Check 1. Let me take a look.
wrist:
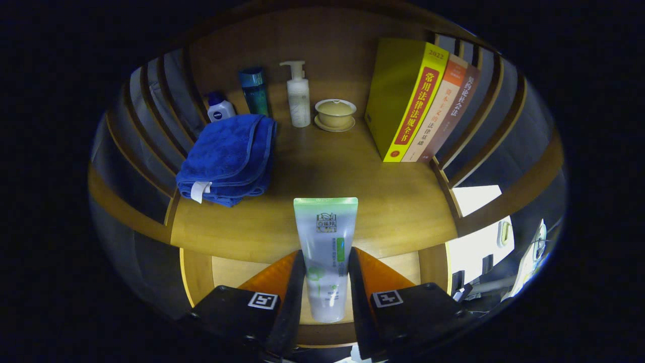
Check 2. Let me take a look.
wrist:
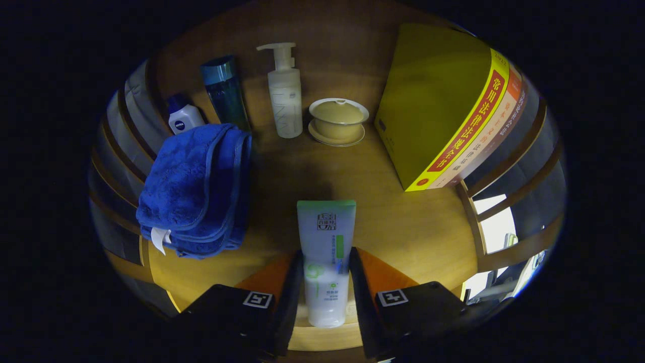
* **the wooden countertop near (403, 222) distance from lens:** 18.4cm
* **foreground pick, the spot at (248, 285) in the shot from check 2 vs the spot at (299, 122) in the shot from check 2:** The spot at (248, 285) in the shot from check 2
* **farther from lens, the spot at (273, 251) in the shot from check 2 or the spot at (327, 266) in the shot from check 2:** The spot at (273, 251) in the shot from check 2
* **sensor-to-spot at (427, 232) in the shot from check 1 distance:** 21.9cm
